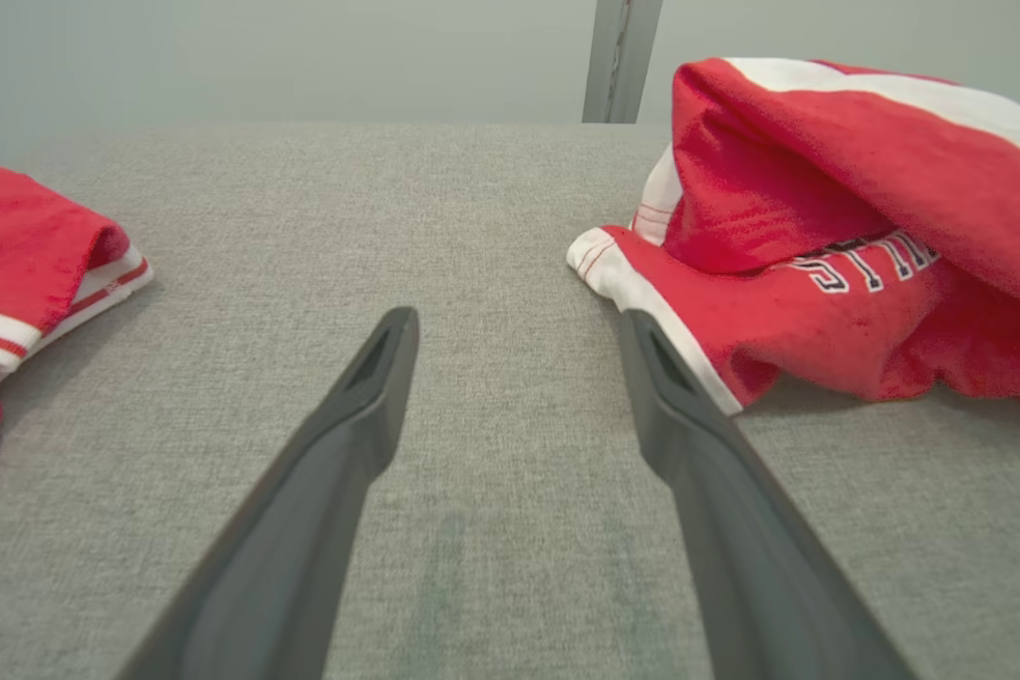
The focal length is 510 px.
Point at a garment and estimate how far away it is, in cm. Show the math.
Location: (883, 243)
Endpoints: (866, 398), (868, 69)
Size in pixels = √((868 - 866)² + (398 - 69)²) = 329 px
Real size ≈ 11.3 cm
Depth = focal length · real size / size in pixels = 510 · 11.3 / 329 = 17.5 cm
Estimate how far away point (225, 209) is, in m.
0.258
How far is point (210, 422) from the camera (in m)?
0.167
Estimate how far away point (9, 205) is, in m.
0.180
